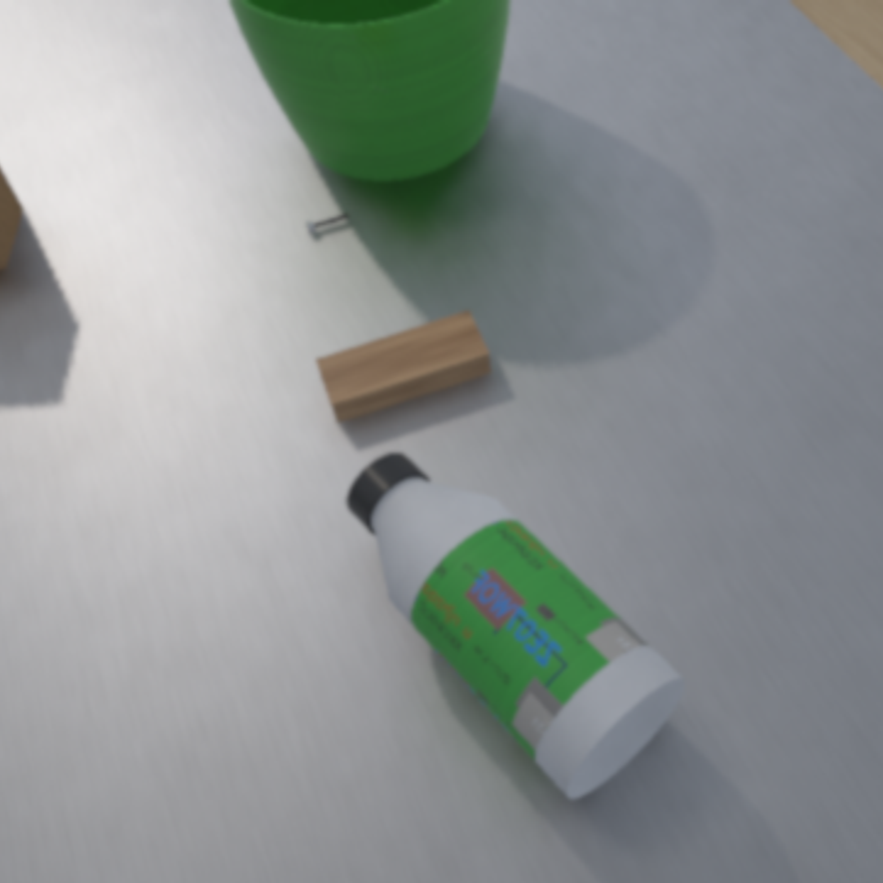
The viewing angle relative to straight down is 35°.
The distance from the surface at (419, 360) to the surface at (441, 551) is 12.1 cm.
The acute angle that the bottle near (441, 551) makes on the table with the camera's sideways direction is 51°.
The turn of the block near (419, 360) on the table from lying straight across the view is 18°.
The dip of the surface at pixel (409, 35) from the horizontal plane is 87°.
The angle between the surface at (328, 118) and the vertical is 11°.
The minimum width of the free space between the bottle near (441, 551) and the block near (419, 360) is 4.9 cm.
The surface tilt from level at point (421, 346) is 0°.
